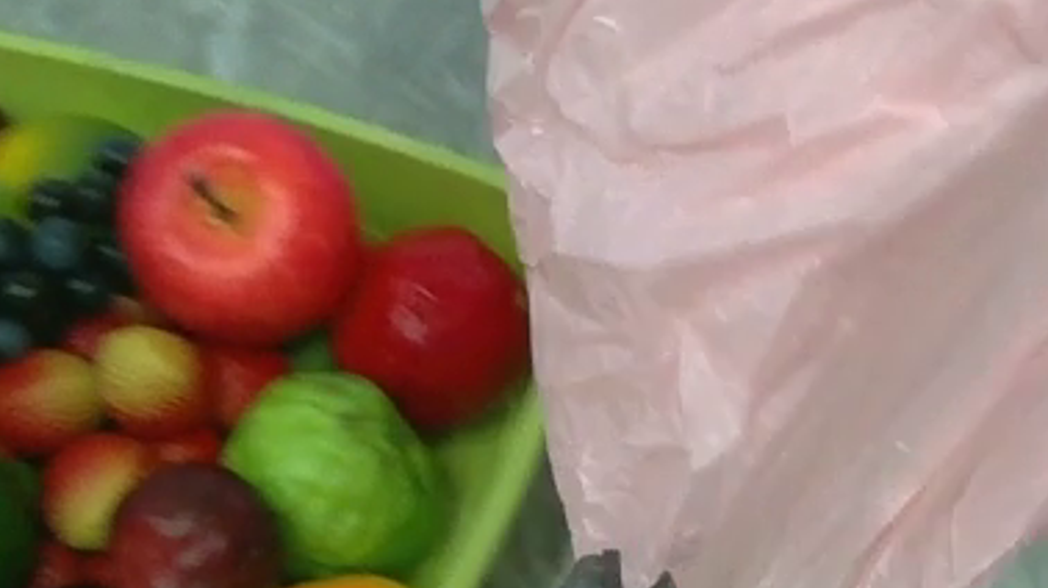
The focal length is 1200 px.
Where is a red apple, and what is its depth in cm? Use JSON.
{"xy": [237, 203], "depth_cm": 38.7}
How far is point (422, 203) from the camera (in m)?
0.463
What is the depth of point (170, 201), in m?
0.382
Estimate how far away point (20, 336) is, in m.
0.392
